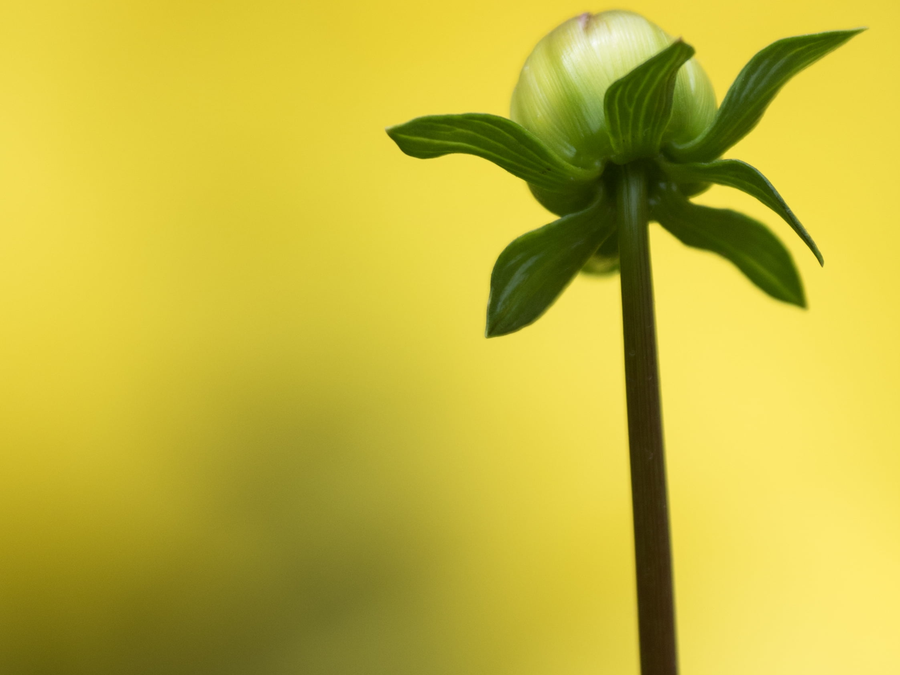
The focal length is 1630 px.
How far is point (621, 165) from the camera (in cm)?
11.7
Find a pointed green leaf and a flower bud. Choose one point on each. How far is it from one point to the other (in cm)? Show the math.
Pointed green leaf: at (492, 148), depth ≈ 11.7 cm
Flower bud: at (591, 74), depth ≈ 11.6 cm
Gap across the image ≈ 0.9 cm
Depth gap = 11.7 - 11.6 = 0.1 cm
Total distance = sqrt(gap across the image^2 + depth gap^2) = sqrt(0.9^2 + 0.1^2) = 0.9 cm
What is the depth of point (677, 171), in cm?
11.8
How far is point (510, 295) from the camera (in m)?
0.119
